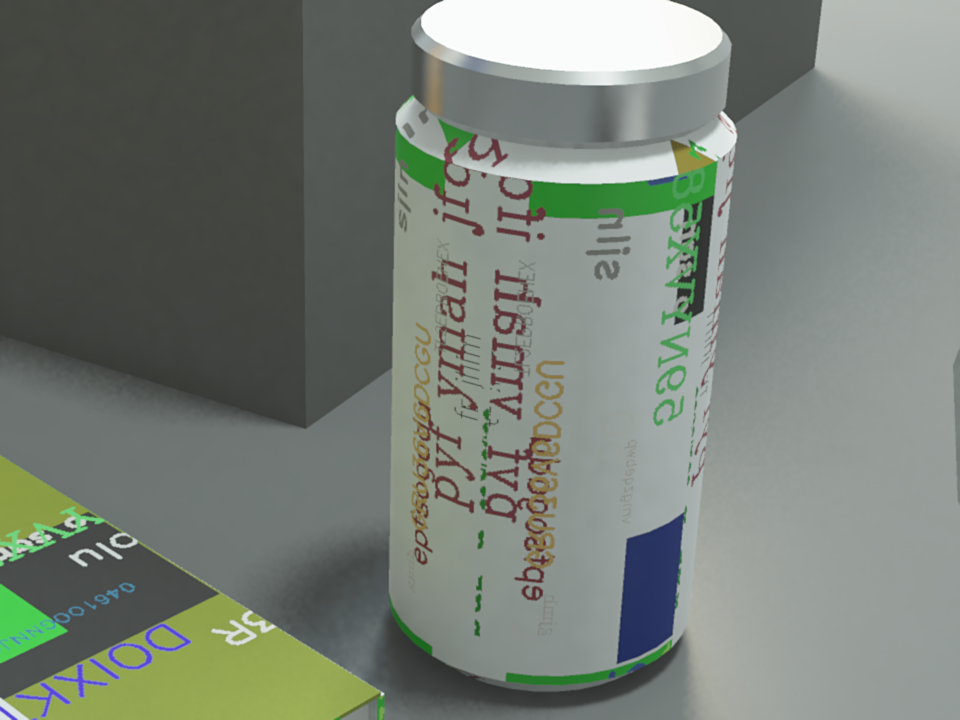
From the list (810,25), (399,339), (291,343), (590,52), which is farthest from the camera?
(810,25)

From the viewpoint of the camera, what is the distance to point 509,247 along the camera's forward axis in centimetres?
35.2

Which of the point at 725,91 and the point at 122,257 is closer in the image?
the point at 725,91

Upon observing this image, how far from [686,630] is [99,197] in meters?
0.204

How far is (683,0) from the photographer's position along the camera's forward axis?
2.194 ft

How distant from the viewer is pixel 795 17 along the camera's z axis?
783mm

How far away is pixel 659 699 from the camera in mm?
401

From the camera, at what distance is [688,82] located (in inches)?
13.68

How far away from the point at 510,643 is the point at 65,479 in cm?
14.4

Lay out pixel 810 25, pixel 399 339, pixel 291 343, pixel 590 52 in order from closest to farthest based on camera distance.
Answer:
pixel 590 52, pixel 399 339, pixel 291 343, pixel 810 25

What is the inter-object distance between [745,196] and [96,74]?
26.8cm

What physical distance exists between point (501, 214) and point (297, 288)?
0.485 feet

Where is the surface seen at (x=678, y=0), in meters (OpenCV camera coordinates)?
(0.071, -0.128, 0.665)

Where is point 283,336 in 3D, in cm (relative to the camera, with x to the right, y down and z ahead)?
(-5.2, -0.6, 49.7)

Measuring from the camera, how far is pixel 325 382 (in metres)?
0.509

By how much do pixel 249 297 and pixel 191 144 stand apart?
0.043 metres

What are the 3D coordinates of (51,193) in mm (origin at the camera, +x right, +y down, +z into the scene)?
(-119, -46, 519)

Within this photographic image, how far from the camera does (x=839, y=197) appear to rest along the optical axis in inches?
26.70

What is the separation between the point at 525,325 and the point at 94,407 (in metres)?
0.193

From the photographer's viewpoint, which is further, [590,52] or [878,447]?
[878,447]

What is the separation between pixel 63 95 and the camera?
503 mm

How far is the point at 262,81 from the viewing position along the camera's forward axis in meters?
0.469

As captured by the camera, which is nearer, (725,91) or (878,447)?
(725,91)
